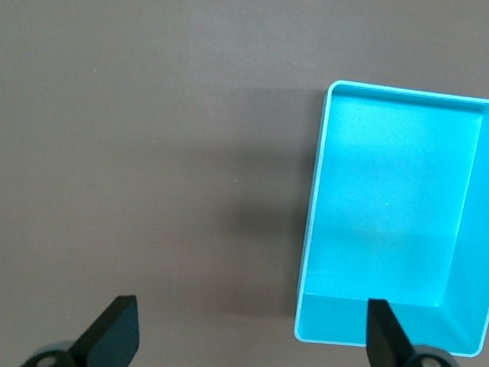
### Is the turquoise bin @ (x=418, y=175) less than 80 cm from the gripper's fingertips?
Yep

